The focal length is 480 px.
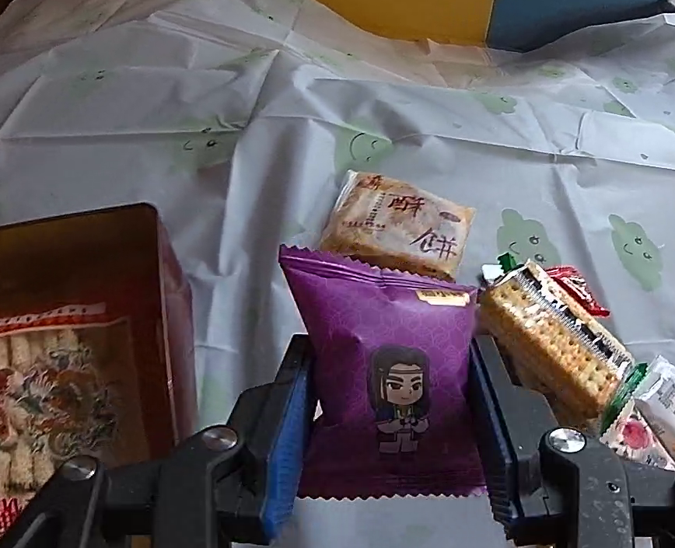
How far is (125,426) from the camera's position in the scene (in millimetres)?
202

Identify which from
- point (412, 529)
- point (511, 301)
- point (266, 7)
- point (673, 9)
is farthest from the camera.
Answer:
point (673, 9)

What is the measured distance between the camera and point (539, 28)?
0.76 meters

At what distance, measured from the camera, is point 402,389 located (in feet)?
0.34

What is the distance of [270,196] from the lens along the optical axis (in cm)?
28.8

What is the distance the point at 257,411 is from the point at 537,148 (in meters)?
0.33

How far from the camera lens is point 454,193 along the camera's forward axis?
311mm

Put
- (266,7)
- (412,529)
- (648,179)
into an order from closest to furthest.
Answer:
(412,529), (648,179), (266,7)

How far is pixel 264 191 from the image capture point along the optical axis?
0.952ft

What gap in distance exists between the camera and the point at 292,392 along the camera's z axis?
98mm

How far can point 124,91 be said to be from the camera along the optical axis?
365 millimetres

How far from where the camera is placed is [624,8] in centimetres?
70.4

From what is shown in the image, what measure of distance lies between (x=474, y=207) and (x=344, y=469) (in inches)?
9.36

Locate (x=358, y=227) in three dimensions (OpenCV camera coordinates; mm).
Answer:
(11, -25, 262)

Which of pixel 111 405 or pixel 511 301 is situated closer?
pixel 111 405

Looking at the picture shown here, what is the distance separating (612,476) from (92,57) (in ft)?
1.64

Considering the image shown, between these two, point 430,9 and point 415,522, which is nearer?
point 415,522

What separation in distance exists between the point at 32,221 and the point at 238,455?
21.1cm

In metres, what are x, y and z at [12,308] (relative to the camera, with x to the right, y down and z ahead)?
(-0.188, 0.025, 0.229)

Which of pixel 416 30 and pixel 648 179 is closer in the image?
pixel 648 179

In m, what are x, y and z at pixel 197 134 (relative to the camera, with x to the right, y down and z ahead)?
(-0.104, -0.099, 0.328)

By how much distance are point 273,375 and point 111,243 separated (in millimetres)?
111

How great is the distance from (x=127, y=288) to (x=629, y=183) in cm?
37.1
